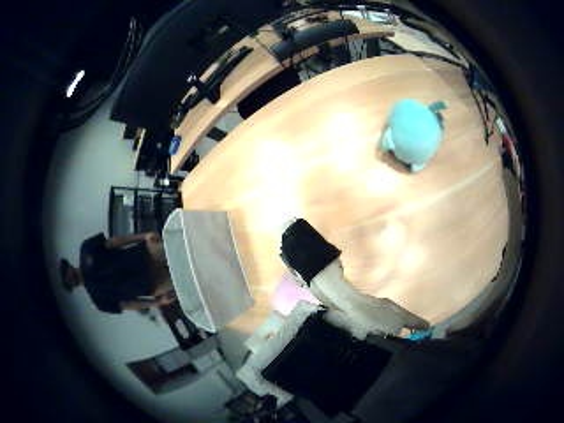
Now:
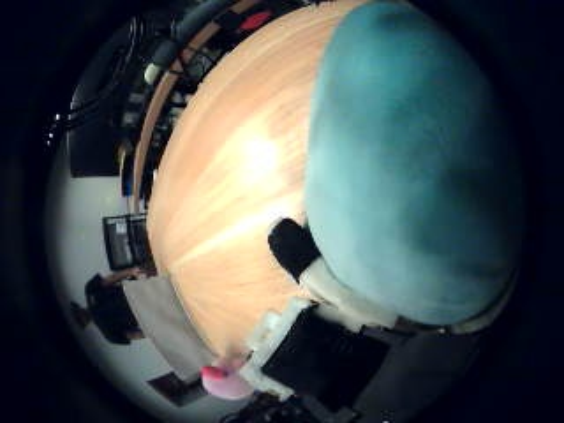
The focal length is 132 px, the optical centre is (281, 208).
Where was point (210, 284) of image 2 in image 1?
[308, 186]
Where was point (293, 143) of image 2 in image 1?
[369, 122]
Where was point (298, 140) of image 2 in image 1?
[371, 121]
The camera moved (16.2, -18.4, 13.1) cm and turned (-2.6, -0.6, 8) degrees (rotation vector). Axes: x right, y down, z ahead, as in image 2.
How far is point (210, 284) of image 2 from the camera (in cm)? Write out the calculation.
Match in image 1: (308, 186)
Lens distortion: too large to triangulate
Depth by eye ≈ 16.4 cm
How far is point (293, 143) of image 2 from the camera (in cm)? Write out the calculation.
Match in image 1: (369, 122)
Lens distortion: too large to triangulate
Depth by eye ≈ 8.5 cm
